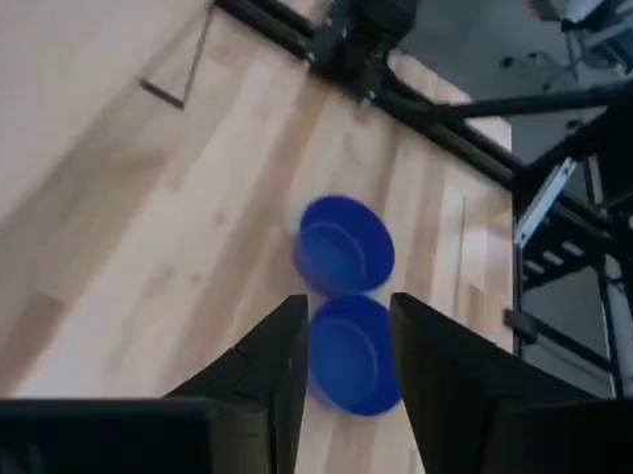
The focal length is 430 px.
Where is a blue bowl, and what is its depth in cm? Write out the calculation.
Location: (351, 349)
Opposite edges: (341, 296), (359, 414)
Apparent size = sqrt((359 - 341)**2 + (414 - 296)**2) = 119 px
Real size ~ 12.0 cm
Distance from the camera = focal length * real size / apparent size = 430 * 12.0 / 119 = 43.4 cm
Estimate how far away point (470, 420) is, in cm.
6.6
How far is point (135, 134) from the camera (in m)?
0.468
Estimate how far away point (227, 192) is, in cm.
48.9
